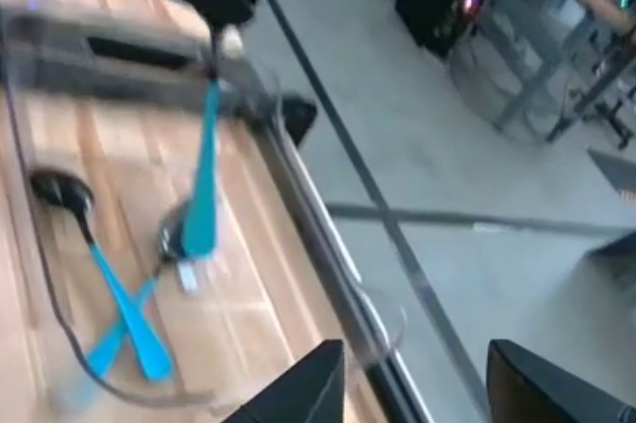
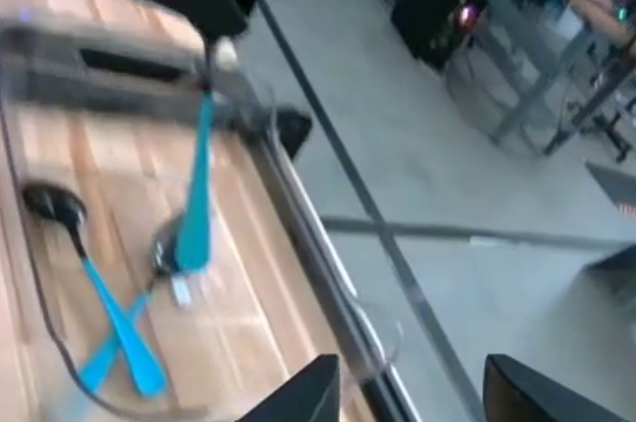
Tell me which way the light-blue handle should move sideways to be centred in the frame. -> right
